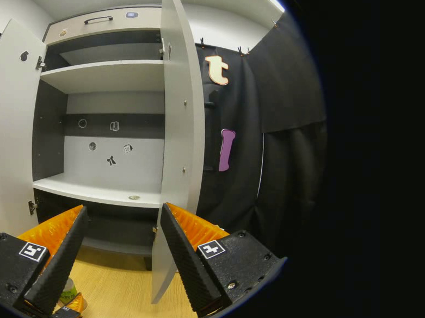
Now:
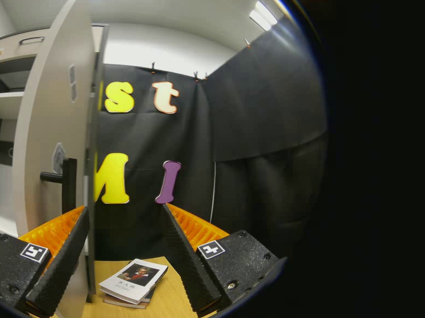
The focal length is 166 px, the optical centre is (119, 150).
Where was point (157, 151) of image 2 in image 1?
[215, 120]
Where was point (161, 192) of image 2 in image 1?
[220, 159]
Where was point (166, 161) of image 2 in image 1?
[223, 129]
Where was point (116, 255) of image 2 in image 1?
hidden
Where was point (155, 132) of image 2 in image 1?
[212, 102]
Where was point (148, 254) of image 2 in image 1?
hidden
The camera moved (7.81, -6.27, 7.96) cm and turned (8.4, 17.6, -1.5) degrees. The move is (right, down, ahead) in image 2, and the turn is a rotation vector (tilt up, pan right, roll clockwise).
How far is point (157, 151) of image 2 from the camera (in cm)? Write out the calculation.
In image 1: (215, 120)
Lens distortion: too large to triangulate
Estimated depth ~ 84.5 cm
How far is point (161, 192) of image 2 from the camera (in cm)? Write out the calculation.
In image 1: (220, 159)
Lens distortion: too large to triangulate
Estimated depth ~ 83.5 cm
